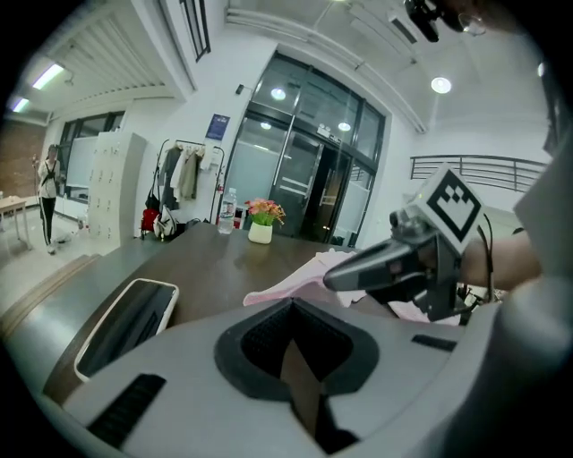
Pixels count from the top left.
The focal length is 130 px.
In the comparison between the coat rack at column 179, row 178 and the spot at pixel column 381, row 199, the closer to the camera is the coat rack at column 179, row 178.
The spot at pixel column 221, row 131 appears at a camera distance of 1.79 m.
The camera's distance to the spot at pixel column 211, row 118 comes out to 1.67 m.
